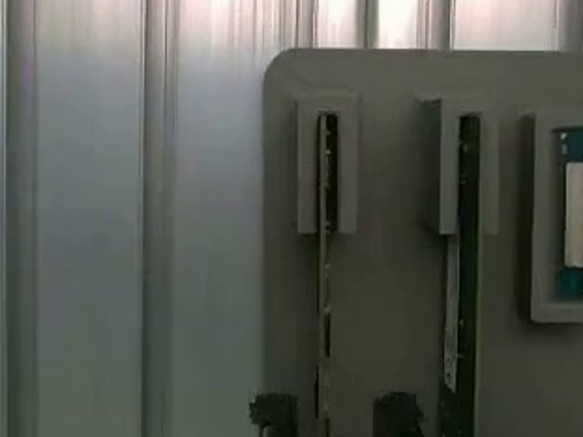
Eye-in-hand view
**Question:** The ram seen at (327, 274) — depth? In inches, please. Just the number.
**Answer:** 7.9

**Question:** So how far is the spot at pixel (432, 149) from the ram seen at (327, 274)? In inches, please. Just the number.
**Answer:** 1.7

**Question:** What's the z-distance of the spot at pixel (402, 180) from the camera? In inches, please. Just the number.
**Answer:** 8.2

